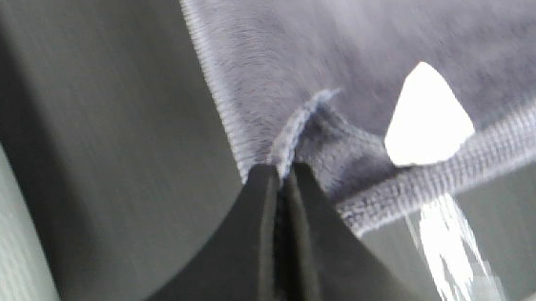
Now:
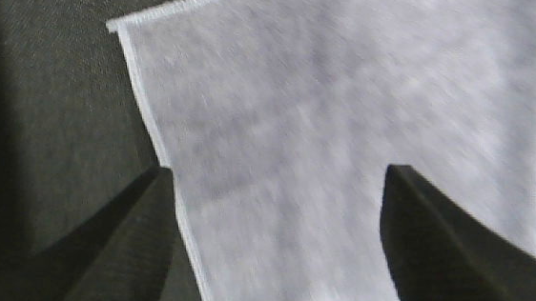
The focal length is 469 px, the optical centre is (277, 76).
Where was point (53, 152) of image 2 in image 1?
[65, 68]
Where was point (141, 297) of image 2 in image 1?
on the gripper
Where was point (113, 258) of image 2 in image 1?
on the gripper
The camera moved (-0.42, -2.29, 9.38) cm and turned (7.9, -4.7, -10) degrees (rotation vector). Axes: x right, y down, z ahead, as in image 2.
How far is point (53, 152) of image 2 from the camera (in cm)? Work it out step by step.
Same point in image 1: (65, 68)
Lens distortion: small
Without the rotation = (65, 68) rotated by (-7.9, 4.7, 10) degrees = (108, 99)
Parallax in x = 108 − 53 = 55 px
Pixels from centre = 108 − 277 = -169 px
Depth = (focal length × move right − pixels from centre × move ahead) / parallax = (469 × (-0.42) − (-169) × 9.38) / 55 = (-196.98 − (-1585.22)) / 55 = 1388.24 / 55 = 25.2 cm
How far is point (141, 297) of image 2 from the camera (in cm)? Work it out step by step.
Same point in image 1: it moves with the camera, so can't triangulate
Estimated depth ≈ 9.4 cm
